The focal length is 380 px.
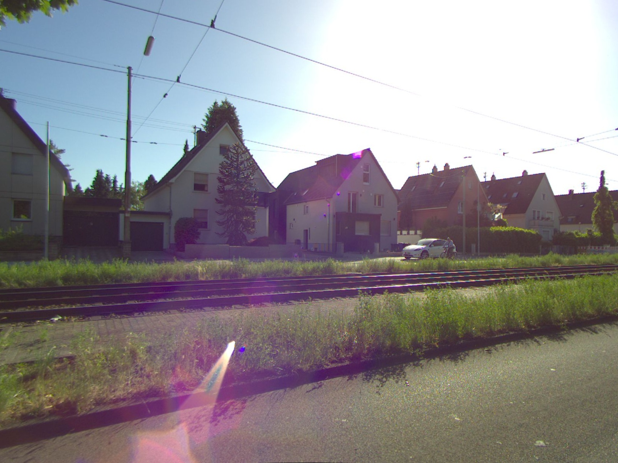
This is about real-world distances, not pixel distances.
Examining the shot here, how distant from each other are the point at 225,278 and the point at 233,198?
14764mm

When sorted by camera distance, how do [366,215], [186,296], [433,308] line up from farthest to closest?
[366,215] → [186,296] → [433,308]

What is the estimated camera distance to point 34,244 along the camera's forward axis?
66.8 feet

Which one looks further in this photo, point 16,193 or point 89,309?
point 16,193

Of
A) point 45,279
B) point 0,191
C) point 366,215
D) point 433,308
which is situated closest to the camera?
point 433,308

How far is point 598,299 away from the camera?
7.97m

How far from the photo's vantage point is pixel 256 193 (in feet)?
106

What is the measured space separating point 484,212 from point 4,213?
150ft

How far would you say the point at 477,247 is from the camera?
38.4m

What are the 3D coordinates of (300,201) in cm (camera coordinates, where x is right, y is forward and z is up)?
(-89, 4101, 306)

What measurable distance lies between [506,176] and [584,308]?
5875 centimetres

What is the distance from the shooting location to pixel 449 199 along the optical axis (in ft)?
147

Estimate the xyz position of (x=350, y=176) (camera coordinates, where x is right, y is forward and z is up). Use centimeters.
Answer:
(409, 3732, 520)

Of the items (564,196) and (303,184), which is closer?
(303,184)

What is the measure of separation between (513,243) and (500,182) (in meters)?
21.5

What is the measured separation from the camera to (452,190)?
148ft

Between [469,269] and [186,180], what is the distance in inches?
829

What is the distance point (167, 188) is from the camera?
29.5 meters

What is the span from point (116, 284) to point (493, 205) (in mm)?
56173

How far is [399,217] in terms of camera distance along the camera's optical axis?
158ft

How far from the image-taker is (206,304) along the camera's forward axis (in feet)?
28.1

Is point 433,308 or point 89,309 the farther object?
point 89,309

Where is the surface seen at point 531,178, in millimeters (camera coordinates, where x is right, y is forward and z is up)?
(32295, 55372, 7361)
